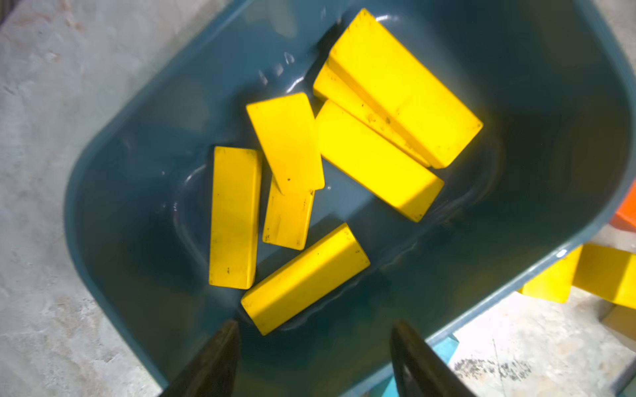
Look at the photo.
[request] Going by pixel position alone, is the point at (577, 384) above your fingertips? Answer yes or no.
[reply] No.
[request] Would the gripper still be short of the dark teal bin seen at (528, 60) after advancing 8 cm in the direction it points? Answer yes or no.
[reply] No.
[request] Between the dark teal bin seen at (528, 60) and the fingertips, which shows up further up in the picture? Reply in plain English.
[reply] In the picture, the dark teal bin seen at (528, 60) appears further up.
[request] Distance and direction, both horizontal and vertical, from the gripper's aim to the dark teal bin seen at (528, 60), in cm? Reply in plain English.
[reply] 10.2 cm right and 9.6 cm up, then it's aligned.
